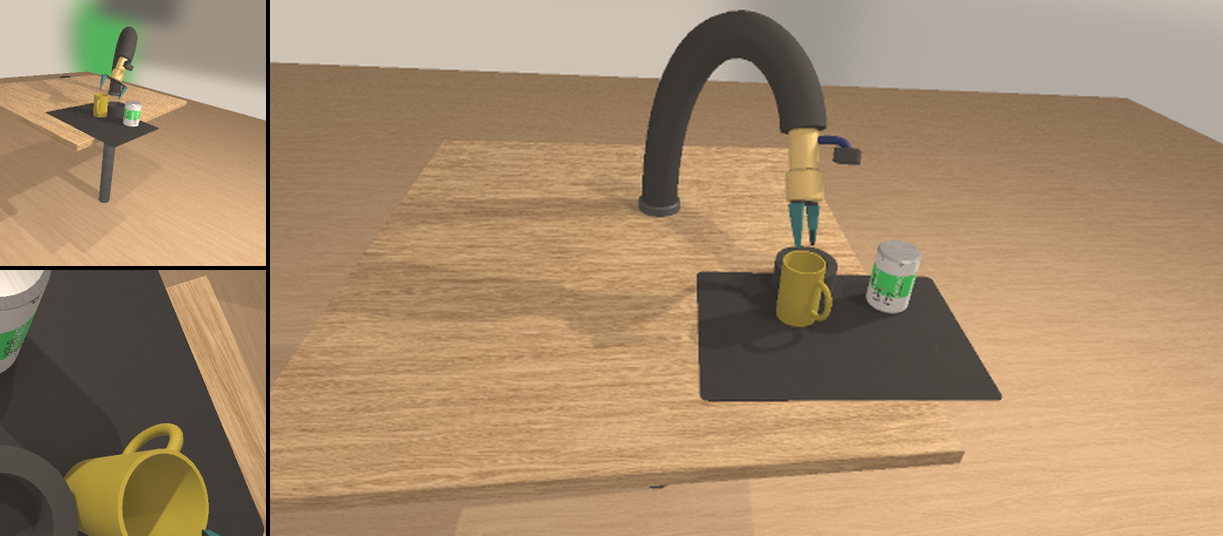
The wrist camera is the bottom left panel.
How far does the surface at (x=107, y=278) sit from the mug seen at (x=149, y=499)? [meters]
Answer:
0.241
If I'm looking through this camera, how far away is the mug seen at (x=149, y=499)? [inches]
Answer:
8.8
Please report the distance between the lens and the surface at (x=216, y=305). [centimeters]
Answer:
41.5
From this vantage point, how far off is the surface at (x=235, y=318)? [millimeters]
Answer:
2074
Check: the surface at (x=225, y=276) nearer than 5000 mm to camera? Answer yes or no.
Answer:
Yes.
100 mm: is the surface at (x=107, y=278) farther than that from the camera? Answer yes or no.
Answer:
Yes.
